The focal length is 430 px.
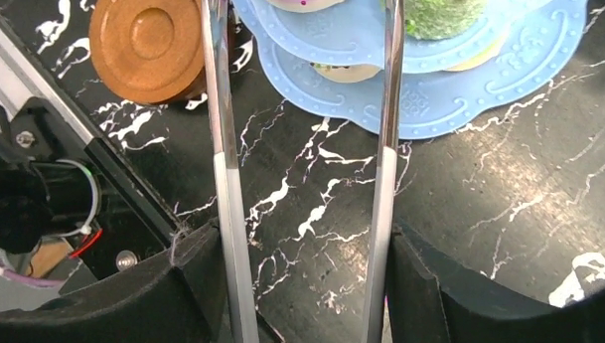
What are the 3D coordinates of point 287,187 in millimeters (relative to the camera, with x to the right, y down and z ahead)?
(-11, 13, 342)

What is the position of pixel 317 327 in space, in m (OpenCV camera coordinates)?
(0.012, 0.121, 0.333)

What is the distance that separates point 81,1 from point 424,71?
1.108ft

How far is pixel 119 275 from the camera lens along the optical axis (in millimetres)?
95

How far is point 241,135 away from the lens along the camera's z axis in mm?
353

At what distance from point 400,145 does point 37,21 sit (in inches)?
13.98

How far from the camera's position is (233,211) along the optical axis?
5.00 inches

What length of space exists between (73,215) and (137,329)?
1.033 feet

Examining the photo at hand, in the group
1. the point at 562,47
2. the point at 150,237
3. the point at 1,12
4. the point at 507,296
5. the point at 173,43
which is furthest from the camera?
the point at 1,12

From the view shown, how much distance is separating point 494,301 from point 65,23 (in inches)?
17.51

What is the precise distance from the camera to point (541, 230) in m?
0.29

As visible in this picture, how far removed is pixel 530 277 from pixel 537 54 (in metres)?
0.15

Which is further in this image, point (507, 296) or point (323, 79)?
point (323, 79)

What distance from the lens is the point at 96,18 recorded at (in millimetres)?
352

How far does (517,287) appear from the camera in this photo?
0.962ft

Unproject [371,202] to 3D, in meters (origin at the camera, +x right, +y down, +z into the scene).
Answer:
(0.052, 0.023, 0.323)

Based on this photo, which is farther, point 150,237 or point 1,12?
point 1,12

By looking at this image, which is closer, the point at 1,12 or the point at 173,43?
the point at 173,43

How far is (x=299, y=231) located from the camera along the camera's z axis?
0.34 m

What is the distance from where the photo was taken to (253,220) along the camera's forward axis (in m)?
0.35

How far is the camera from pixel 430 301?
8.0 centimetres

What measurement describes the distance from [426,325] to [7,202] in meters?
0.29

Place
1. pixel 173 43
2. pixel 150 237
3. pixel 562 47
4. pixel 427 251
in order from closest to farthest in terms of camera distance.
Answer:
pixel 427 251, pixel 562 47, pixel 173 43, pixel 150 237
